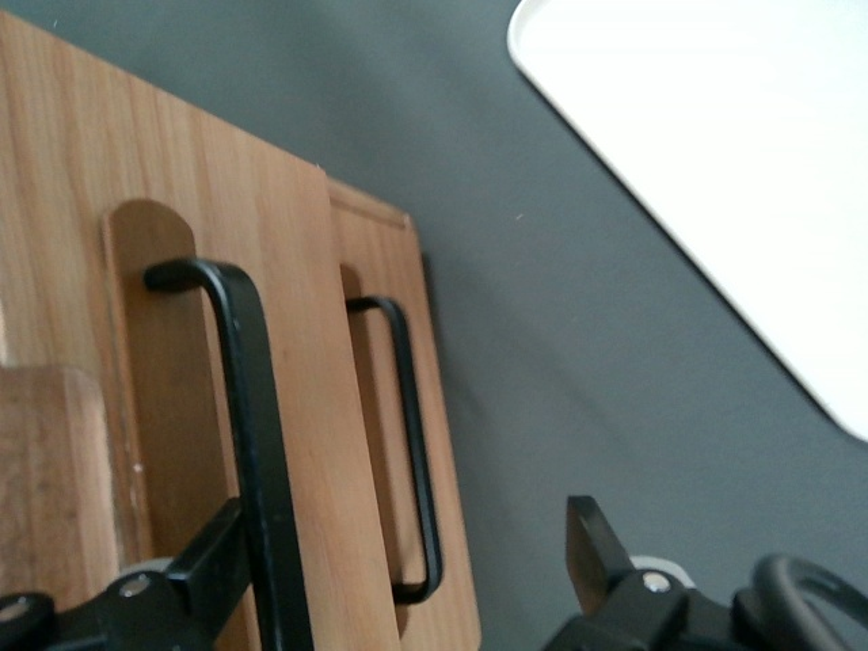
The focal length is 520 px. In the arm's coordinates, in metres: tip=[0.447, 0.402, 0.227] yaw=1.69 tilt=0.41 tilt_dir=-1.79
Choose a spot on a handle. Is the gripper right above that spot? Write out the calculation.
Handle: at (404, 593)
Going straight down, the gripper lands at: (558, 398)
Gap right in the image ≈ -0.064 m
Gap up in the image ≈ -0.095 m
Image right, in the arm's axes = (cos(yaw), sin(yaw)) = (cos(1.69), sin(1.69)) = (-0.119, 0.993)
Image up, in the arm's axes = (-sin(yaw), cos(yaw)) = (-0.993, -0.119)
Move = gap right × image right + gap up × image up = -0.064 × (-0.119, 0.993) + (-0.095) × (-0.993, -0.119) = (0.102, -0.052) m
Target = tip + move = (0.447, 0.402) + (0.102, -0.052) = (0.549, 0.350) m
Length of the move = √(0.102² + (-0.052)²) = 0.114 m
Lined up (within 0.02 m)? 0.114 ≥ 0.02, so no
